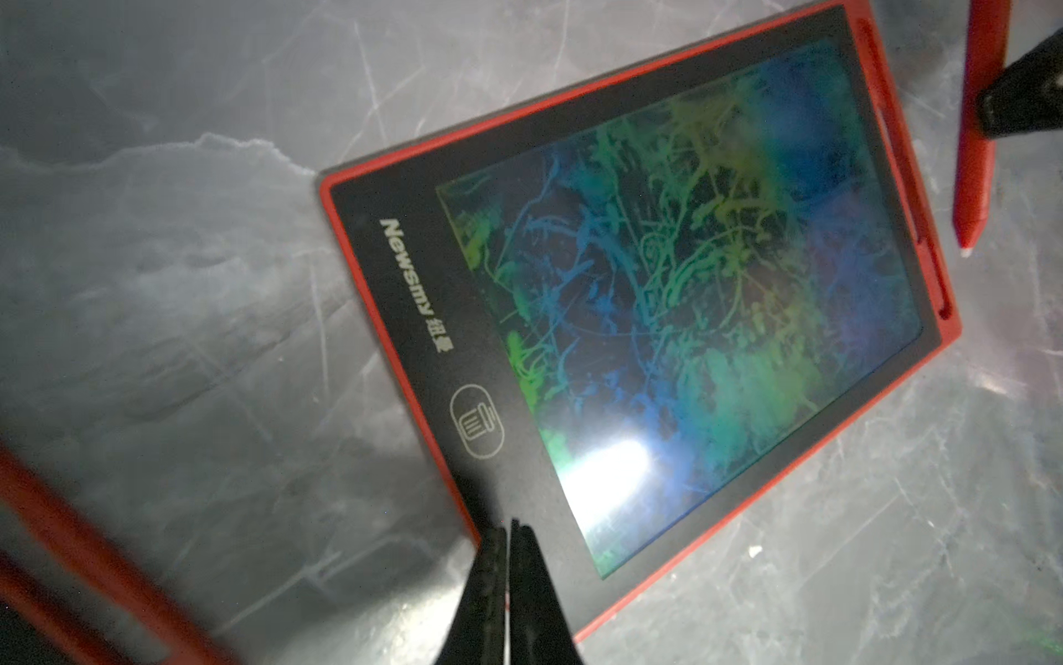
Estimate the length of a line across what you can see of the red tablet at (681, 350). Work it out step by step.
Actual size ≈ 14.5 cm
Opposite edges: (587, 81), (737, 511)
Size in pixels = √((737 - 587)² + (511 - 81)²) = 455 px
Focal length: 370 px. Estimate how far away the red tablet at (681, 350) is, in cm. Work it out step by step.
Depth = focal length · actual size / size in pixels = 370 · 14.5 / 455 = 11.8 cm
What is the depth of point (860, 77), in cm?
15.1
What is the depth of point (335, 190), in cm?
9.6
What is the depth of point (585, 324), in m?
0.115
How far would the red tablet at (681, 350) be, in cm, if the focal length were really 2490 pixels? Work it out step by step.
Depth = focal length · actual size / size in pixels = 2490 · 14.5 / 455 = 79.4 cm
